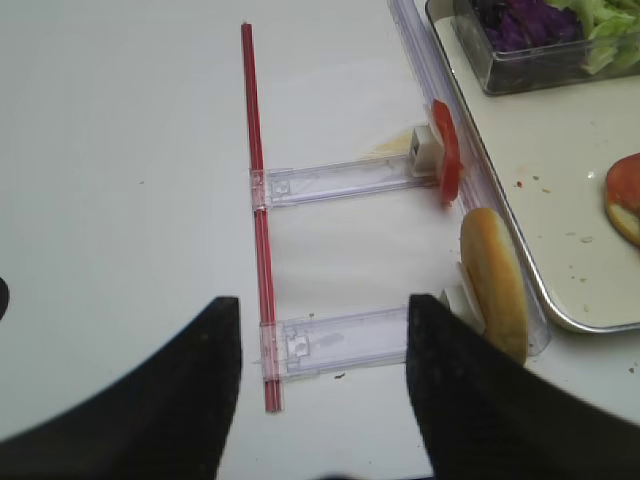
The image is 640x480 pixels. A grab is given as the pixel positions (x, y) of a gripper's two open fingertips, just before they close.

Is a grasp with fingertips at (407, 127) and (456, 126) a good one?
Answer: Yes

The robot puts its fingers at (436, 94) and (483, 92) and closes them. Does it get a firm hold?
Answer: No

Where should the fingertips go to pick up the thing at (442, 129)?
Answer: [[399, 158], [462, 152]]

